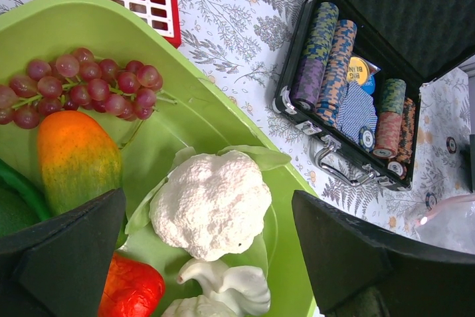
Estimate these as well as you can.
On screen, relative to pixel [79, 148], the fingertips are lower.
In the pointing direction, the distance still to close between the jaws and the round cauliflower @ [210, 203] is 4.4 centimeters.
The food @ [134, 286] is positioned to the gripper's left.
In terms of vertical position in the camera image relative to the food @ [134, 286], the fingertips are further up.
